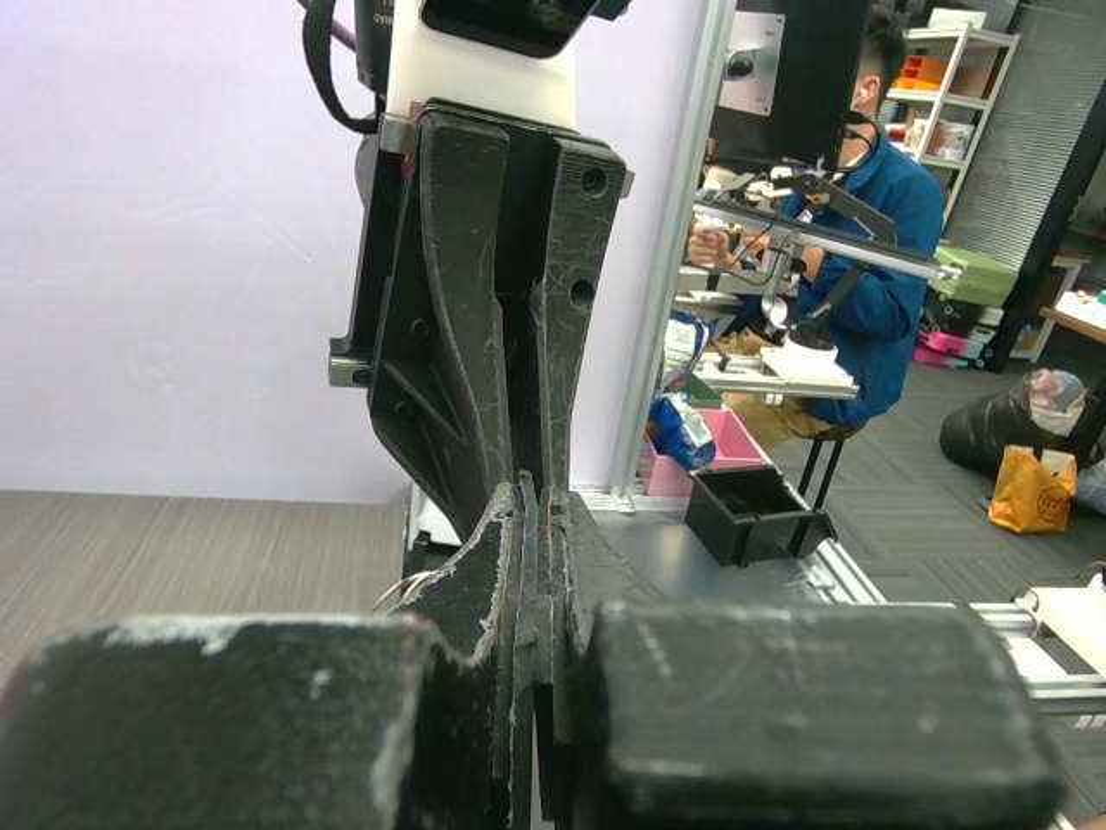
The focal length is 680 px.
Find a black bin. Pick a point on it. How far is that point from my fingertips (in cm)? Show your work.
Where the fingertips would meet: at (539, 501), depth ≈ 14.9 cm
Black bin: at (766, 526), depth ≈ 84.6 cm
Forward = object depth - fingertip depth = 84.6 - 14.9 = 69.7 cm
Right of the fingertips ≈ 26.8 cm
Down from the fingertips ≈ 11.6 cm
Total distance = sqrt(forward^2 + right^2 + down^2) = sqrt(69.7^2 + 26.8^2 + 11.6^2) = 75.6 cm
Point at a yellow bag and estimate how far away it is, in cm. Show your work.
Location: (1039, 483)
Edges: (1024, 531), (1045, 452)
Span in the image = sqrt((1045 - 1024)^2 + (531 - 452)^2) = 82 px
Physical span ≈ 32.6 cm
Distance = focal length * physical span / span in the image = 680 * 32.6 / 82 = 270.3 cm
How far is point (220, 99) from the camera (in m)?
0.695
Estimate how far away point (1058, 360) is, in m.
4.130
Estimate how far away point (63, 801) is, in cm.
2.9
